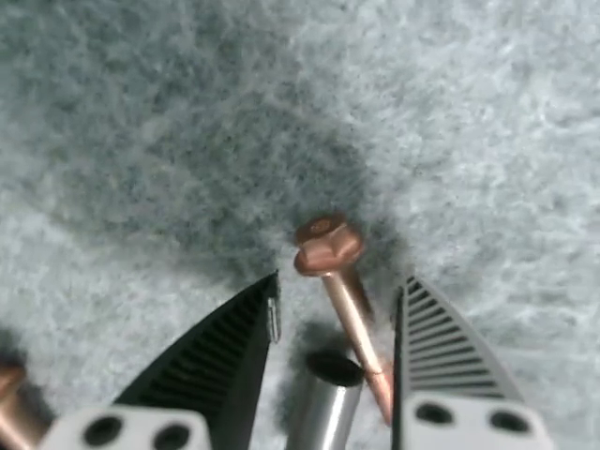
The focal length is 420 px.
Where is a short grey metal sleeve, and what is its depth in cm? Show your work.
Position in the image: (325, 408)
Edge pixels: (300, 398), (355, 411)
Span in pixels = sqrt((355 - 300)^2 + (411 - 398)^2) = 57 px
Actual span ≈ 1.6 cm
Distance = focal length * actual span / span in pixels = 420 * 1.6 / 57 = 11.8 cm
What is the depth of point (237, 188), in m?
0.115
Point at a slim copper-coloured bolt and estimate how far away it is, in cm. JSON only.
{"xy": [330, 246], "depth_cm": 10.9}
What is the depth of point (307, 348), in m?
0.129
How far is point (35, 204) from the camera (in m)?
0.109
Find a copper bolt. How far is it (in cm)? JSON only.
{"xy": [23, 430], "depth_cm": 11.4}
